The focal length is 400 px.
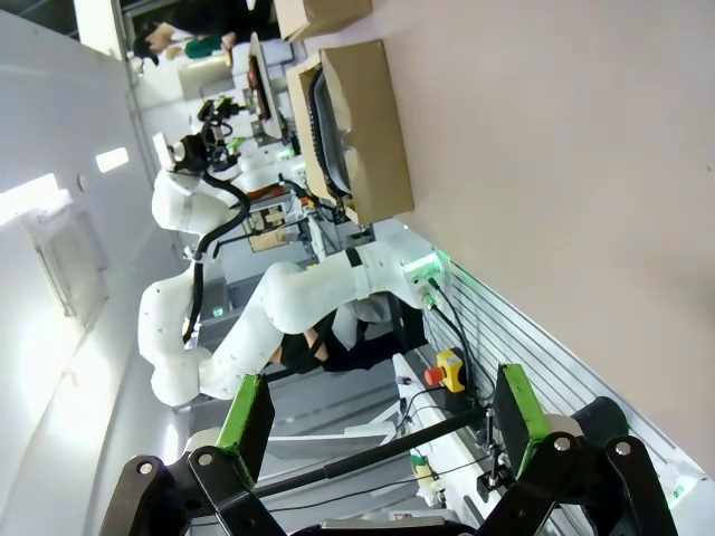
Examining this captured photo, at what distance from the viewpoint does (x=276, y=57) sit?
4111mm

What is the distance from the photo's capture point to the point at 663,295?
195 millimetres

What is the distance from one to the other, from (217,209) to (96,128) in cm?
370.5

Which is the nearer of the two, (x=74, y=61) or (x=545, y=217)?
(x=545, y=217)

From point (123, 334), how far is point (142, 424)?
0.806m

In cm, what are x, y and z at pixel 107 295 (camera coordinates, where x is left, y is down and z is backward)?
(214.7, 16.6, -302.7)

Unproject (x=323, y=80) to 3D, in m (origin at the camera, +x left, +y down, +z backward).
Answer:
(0.051, -0.291, -0.557)

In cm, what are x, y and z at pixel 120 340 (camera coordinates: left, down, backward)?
(203.4, 54.7, -303.4)

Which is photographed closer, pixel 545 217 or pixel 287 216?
pixel 545 217

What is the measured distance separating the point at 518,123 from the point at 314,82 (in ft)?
1.272

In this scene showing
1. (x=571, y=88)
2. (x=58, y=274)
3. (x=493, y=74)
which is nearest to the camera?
(x=571, y=88)

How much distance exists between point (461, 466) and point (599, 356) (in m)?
0.666

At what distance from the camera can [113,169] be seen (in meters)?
3.712

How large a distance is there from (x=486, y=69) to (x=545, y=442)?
304mm

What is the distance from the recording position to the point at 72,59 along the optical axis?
9.375 ft

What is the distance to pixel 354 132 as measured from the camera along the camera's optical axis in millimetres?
502

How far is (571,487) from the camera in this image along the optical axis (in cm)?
8.1

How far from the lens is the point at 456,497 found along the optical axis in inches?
37.17

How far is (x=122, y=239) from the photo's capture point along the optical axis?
11.948ft

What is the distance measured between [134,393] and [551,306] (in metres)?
3.498

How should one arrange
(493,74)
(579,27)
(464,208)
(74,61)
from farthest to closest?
(74,61) > (464,208) > (493,74) > (579,27)

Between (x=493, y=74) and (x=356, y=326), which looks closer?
(x=493, y=74)

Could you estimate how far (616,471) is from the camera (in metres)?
0.076
